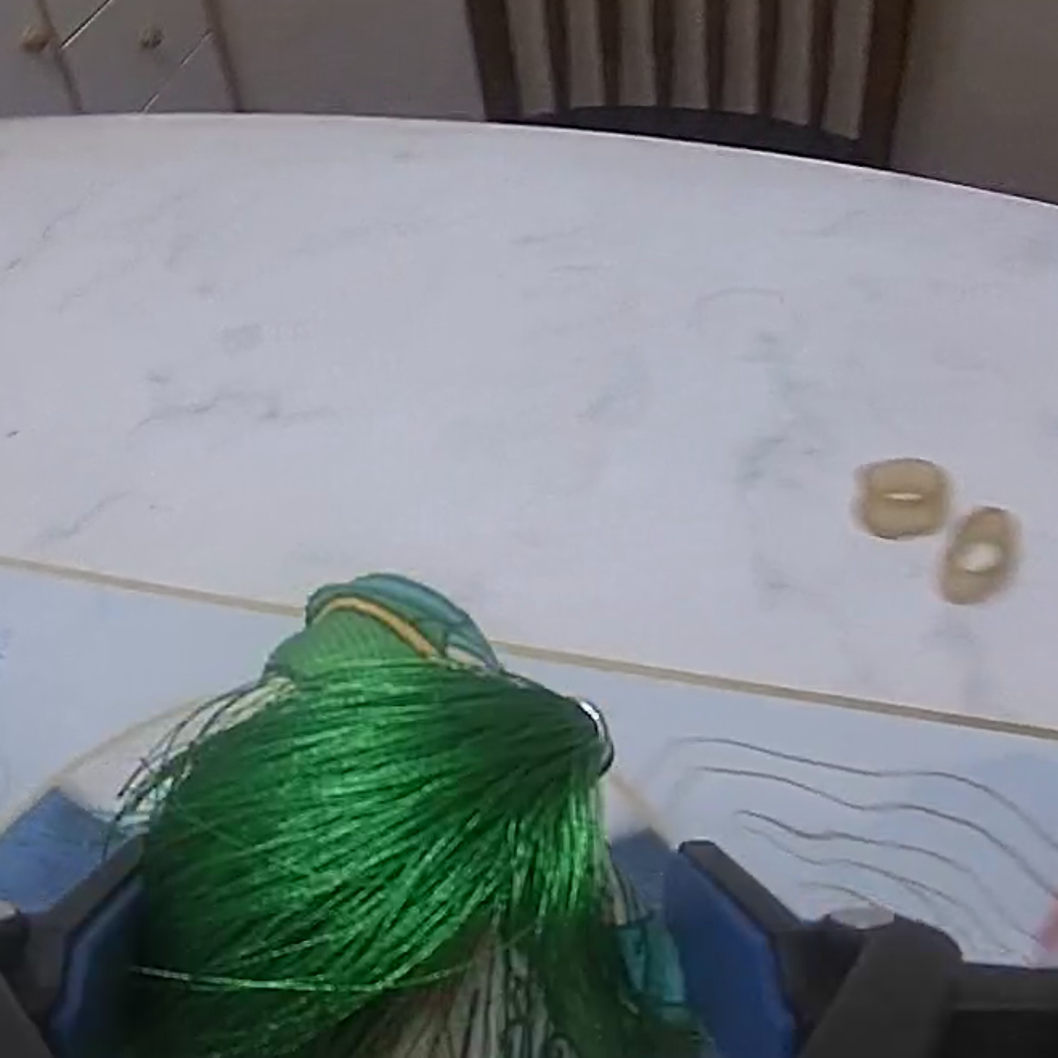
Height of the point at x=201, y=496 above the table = 0.0 cm.
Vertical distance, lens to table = 32.0 cm.
